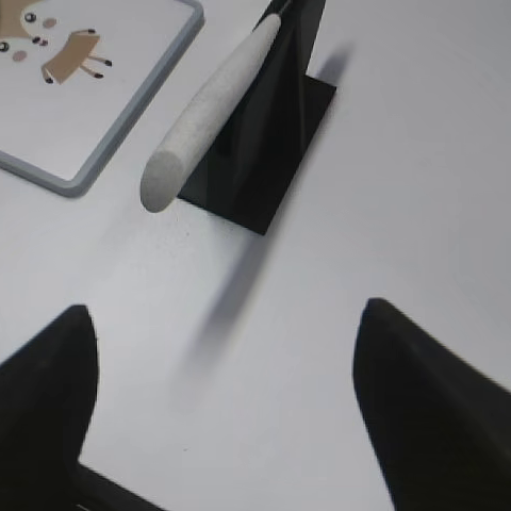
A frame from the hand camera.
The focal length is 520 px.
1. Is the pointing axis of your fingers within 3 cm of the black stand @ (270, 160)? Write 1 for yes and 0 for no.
0
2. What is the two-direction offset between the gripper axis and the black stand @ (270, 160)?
Right: 3.7 cm, down: 4.0 cm.
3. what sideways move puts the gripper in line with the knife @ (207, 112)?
Left: 0.8 cm.
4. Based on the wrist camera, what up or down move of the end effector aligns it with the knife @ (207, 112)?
Up: 2.6 cm.
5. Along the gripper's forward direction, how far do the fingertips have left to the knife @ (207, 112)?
Approx. 14.4 cm.
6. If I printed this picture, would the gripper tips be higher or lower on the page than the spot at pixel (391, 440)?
Higher.
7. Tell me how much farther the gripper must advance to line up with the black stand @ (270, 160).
Approx. 28.9 cm.
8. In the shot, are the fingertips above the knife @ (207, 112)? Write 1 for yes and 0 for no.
0.
